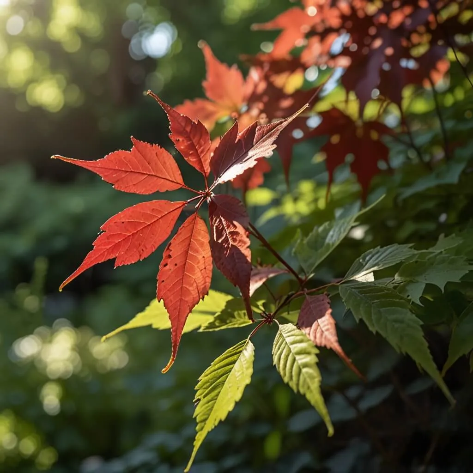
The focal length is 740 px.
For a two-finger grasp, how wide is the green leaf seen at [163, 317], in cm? 2.1 cm.
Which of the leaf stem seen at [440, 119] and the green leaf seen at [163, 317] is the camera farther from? The leaf stem.
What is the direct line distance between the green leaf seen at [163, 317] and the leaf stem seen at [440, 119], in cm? 23.0 cm.
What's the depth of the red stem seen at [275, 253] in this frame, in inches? 14.6 in.
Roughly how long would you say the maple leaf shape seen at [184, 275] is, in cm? 7.5 cm.
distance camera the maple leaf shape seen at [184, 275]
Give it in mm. 341 mm.
